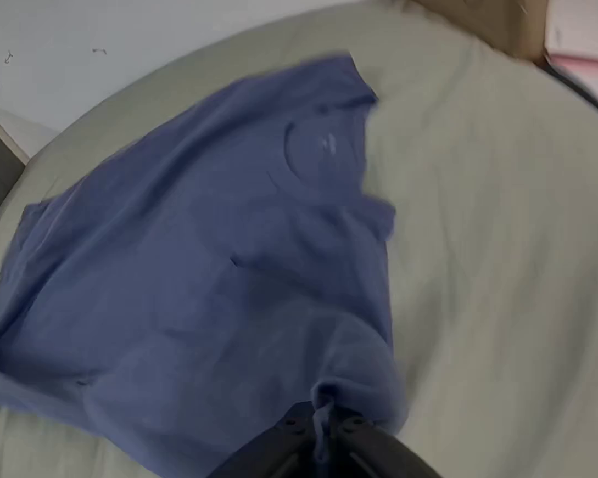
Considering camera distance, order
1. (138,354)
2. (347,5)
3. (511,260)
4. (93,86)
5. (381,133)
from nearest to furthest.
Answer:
(511,260)
(138,354)
(381,133)
(347,5)
(93,86)

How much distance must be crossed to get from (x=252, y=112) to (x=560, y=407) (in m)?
0.343

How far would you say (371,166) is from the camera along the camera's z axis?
9.70 inches

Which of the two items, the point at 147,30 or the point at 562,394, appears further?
the point at 147,30

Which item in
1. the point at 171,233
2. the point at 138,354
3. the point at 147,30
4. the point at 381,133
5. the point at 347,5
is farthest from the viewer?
the point at 147,30

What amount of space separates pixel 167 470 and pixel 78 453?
0.348 ft

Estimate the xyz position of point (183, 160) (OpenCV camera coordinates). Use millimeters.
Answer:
(-110, -77, 283)

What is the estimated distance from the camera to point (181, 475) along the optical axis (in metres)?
0.131

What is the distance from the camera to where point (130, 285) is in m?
0.230

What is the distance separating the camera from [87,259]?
25.3 centimetres

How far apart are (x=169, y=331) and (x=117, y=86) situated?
1049 millimetres

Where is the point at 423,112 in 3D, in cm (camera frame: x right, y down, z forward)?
(12.0, -12.7, 27.7)

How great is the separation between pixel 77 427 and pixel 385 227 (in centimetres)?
28.2

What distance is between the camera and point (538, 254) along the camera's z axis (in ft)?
0.525

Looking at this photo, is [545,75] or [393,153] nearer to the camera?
[393,153]

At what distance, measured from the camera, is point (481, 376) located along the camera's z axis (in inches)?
5.16

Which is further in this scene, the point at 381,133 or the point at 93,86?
the point at 93,86

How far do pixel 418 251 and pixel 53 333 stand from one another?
0.314 m

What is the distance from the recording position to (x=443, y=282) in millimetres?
170

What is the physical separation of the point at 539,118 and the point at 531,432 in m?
0.284

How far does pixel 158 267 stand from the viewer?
0.230 metres

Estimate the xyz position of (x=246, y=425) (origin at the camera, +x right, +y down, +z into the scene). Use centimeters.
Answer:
(-2.9, 9.7, 14.3)

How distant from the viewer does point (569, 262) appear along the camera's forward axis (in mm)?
150
